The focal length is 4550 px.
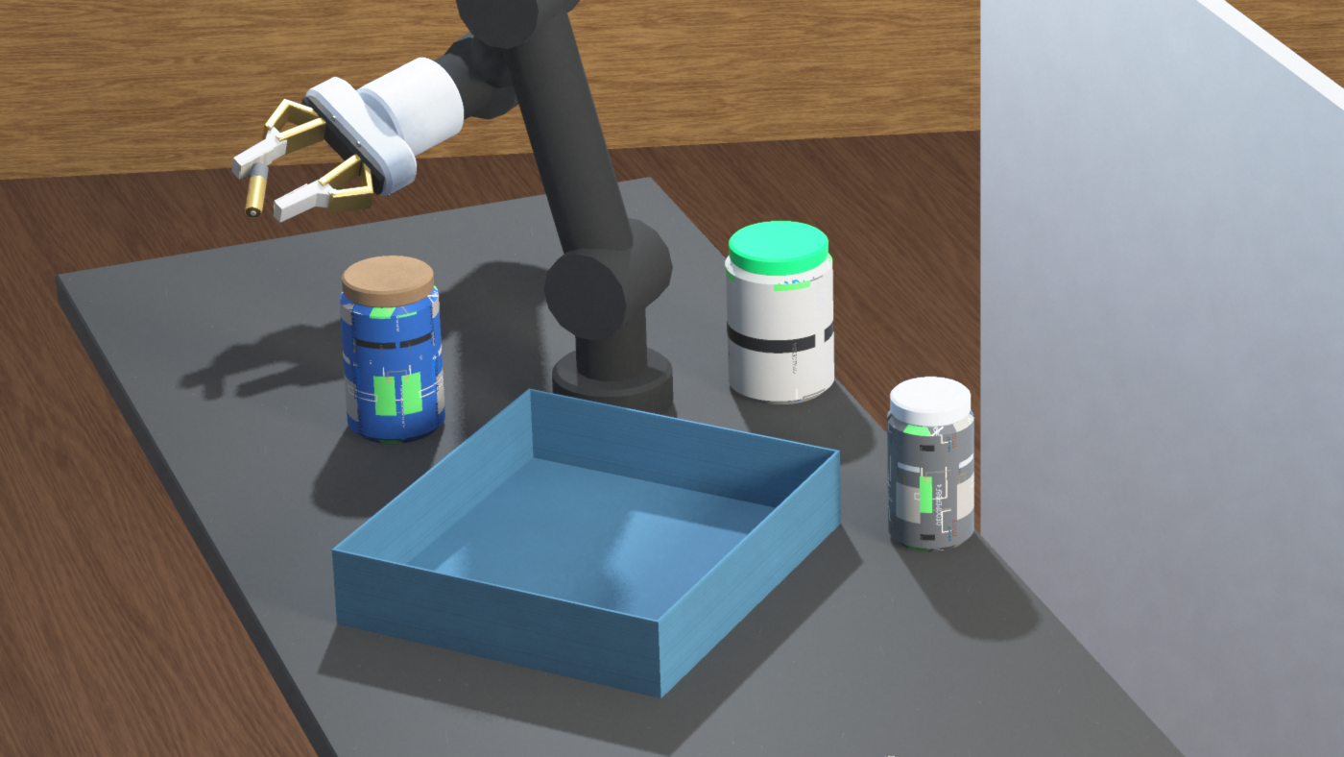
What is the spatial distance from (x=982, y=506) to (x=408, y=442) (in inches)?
36.39

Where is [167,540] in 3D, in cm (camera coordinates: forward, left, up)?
(542.0, 60.1, -19.3)

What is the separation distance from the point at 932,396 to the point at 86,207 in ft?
10.082

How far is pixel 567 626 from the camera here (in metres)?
3.304

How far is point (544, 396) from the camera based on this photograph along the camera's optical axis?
3.614 metres

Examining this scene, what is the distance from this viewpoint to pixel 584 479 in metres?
3.606

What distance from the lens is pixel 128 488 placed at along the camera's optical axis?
5548 mm

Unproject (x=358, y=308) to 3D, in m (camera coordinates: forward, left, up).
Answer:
(3.634, 0.251, 0.056)

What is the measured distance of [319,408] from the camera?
12.286 feet

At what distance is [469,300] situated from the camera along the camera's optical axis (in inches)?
154.79

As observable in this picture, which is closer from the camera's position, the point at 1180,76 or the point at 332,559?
the point at 332,559

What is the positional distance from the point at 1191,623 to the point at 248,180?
268.3cm

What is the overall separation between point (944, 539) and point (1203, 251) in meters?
0.494

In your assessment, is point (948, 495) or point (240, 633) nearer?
point (948, 495)

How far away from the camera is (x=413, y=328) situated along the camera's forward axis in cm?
363.7

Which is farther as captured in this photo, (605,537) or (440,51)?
(440,51)

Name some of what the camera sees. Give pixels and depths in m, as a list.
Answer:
- jar [392,350]: 3.639 m
- bin [588,541]: 3.510 m

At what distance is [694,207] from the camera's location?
6.279 m
